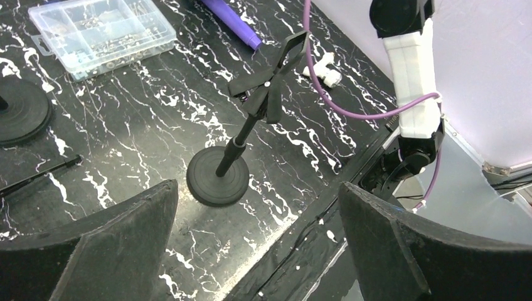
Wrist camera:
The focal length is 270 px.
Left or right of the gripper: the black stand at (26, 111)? left
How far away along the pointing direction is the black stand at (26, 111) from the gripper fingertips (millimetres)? 226
